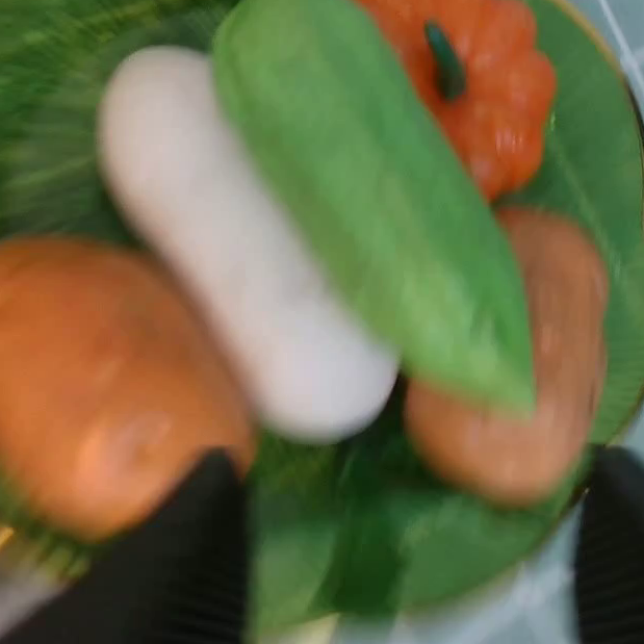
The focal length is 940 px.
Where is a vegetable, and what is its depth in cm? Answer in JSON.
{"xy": [346, 146], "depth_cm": 22.8}
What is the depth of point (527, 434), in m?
0.271
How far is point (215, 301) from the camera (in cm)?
25.3
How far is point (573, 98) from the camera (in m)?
0.323
